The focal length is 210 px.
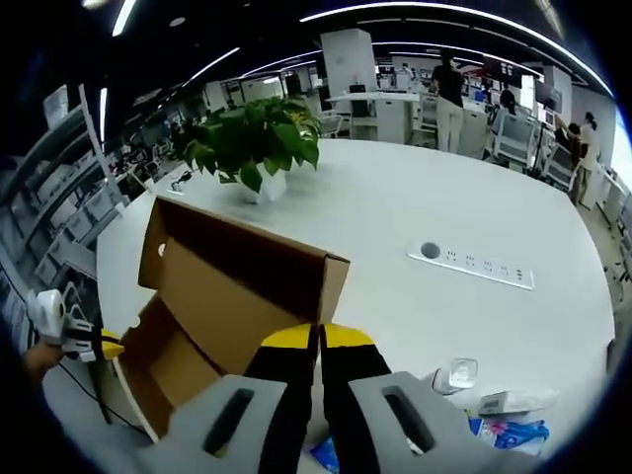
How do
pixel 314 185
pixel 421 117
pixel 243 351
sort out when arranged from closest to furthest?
pixel 243 351 < pixel 314 185 < pixel 421 117

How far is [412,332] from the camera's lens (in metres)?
0.254

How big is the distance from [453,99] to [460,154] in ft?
2.470

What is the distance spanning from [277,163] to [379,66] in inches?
225.08

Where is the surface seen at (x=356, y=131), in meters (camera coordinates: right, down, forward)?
(0.757, -1.935, 3.585)

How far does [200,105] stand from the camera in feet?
15.175

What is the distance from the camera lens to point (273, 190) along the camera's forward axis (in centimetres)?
57.1

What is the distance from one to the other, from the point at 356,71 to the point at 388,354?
5.725m

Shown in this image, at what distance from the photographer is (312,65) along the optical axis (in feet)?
14.129

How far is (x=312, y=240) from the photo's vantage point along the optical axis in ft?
1.431

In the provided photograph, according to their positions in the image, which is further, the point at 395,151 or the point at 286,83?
the point at 286,83

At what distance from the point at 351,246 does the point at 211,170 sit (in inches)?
15.02

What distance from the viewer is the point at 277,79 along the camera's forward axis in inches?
188.47

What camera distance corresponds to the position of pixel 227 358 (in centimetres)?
16.8

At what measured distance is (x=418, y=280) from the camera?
1.040 feet

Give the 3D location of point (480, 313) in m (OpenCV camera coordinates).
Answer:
(0.262, 0.129, 0.239)
